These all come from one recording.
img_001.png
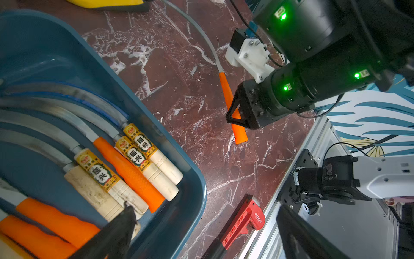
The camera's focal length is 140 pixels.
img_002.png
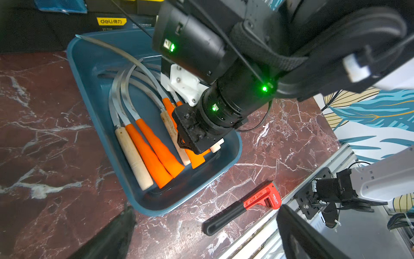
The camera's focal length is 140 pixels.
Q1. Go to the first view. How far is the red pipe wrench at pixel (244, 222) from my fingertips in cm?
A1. 26.3 centimetres

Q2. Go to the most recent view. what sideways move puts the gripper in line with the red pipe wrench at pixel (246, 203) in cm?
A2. right by 9.9 centimetres

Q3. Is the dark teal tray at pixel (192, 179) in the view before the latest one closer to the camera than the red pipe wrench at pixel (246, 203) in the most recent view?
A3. yes

